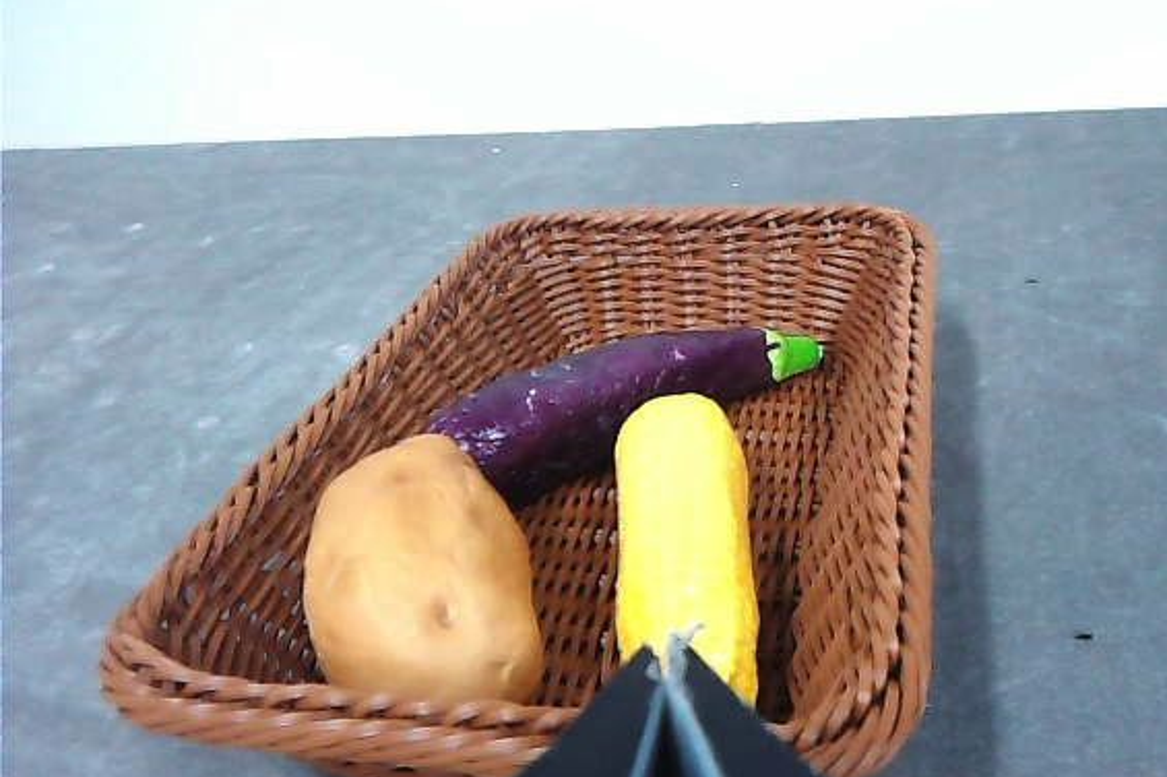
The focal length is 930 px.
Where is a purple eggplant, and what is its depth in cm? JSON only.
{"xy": [540, 426], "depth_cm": 30.5}
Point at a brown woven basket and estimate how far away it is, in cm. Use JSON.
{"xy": [841, 292], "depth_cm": 38.3}
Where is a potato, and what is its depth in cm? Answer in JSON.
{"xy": [420, 569], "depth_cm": 22.6}
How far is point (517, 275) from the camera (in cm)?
40.1
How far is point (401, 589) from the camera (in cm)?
22.4
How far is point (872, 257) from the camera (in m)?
0.370
